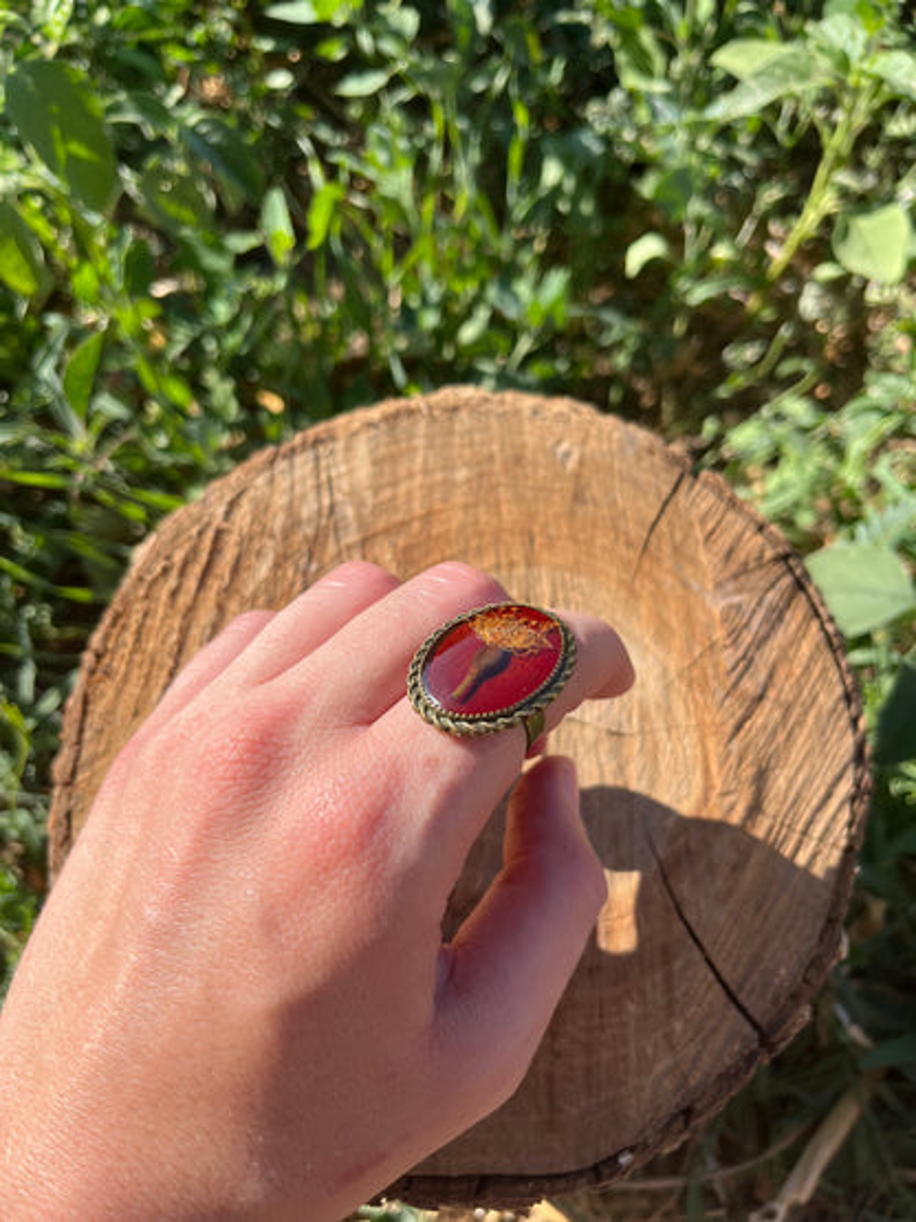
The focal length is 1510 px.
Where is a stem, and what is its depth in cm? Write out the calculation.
Position in the image: (824, 177)
Edge pixels: (771, 282), (870, 84)
Size in the image = √((870 - 771)² + (282 - 84)²) = 221 px
Physical size ≈ 12.7 cm
Depth = focal length · physical size / size in the image = 1510 · 12.7 / 221 = 86.8 cm
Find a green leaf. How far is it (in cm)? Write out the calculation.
Position in the image: (771, 84)
Edge pixels: (707, 117), (818, 60)
Size in the image = √((818 - 707)² + (117 - 60)²) = 125 px
Physical size ≈ 6.4 cm
Depth = focal length · physical size / size in the image = 1510 · 6.4 / 125 = 77.3 cm
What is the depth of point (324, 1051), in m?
0.518
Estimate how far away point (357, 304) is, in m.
0.885
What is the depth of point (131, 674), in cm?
68.4
